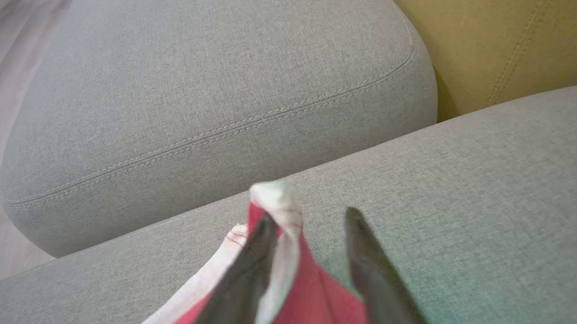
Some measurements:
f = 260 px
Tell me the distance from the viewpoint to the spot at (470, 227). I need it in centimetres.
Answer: 12.4
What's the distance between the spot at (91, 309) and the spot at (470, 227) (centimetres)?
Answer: 22.0
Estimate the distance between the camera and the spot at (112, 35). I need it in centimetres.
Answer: 36.6
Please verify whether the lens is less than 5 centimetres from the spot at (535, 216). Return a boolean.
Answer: False
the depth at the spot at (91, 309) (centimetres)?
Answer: 15.4
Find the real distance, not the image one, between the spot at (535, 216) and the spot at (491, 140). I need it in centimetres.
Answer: 5.7
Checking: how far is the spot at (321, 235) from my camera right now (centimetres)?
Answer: 14.3
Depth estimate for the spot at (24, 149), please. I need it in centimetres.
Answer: 31.4
